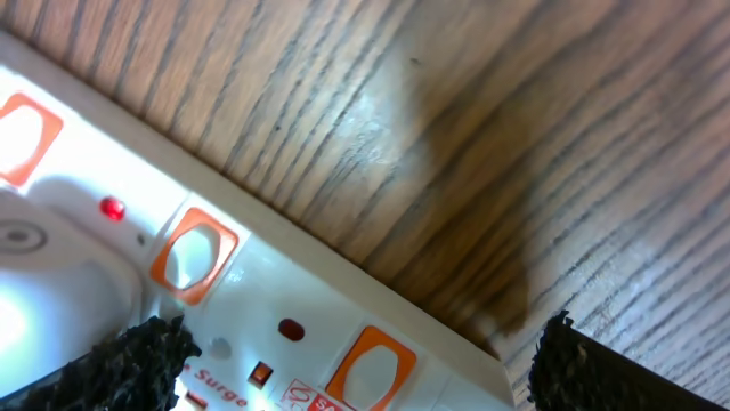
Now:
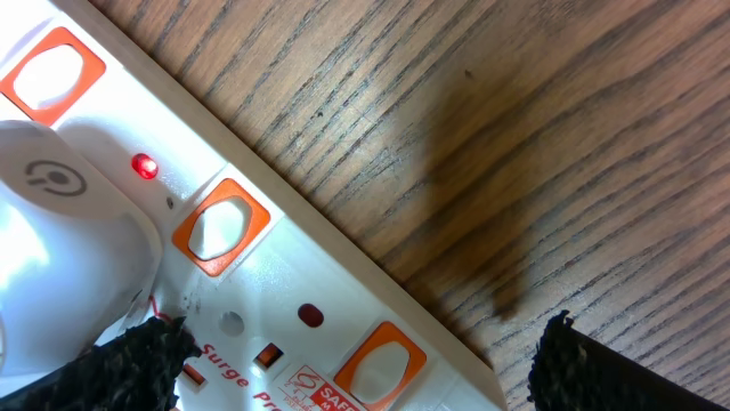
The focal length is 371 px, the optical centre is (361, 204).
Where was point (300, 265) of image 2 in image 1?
[273, 281]
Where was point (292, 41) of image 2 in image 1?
[237, 61]
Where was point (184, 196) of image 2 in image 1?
[153, 232]
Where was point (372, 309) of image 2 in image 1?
[352, 316]
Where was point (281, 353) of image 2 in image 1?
[271, 370]
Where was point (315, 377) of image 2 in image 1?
[307, 390]
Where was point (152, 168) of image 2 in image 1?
[120, 209]
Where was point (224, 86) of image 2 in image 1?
[184, 117]
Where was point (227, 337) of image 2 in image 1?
[218, 361]
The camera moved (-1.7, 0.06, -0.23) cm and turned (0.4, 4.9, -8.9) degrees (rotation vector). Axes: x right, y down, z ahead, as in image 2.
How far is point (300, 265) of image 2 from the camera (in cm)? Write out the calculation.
Same point in image 1: (273, 281)
Lens distortion: small
With the camera's turn undone = (273, 281) rotated by (-0.4, -4.9, 8.9) degrees = (227, 268)
Shift in x = 227 - 300 = -73 px
Pixels from centre = 227 - 361 = -134 px
Depth = (focal length · move right - pixels from centre · move ahead) / shift = (371 · (-1.7) - (-134) · (-0.23)) / (-73) = (-630.7 - 30.82) / (-73) = -661.52 / (-73) = 9.1 cm
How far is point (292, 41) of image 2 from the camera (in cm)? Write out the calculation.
Same point in image 1: (237, 61)
Lens distortion: small
With the camera's turn undone = (237, 61) rotated by (-0.4, -4.9, 8.9) degrees = (226, 39)
Shift in x = 226 - 292 = -66 px
Pixels from centre = 226 - 361 = -135 px
Depth = (focal length · move right - pixels from centre · move ahead) / shift = (371 · (-1.7) - (-135) · (-0.23)) / (-66) = (-630.7 - 31.05) / (-66) = -661.75 / (-66) = 10.0 cm
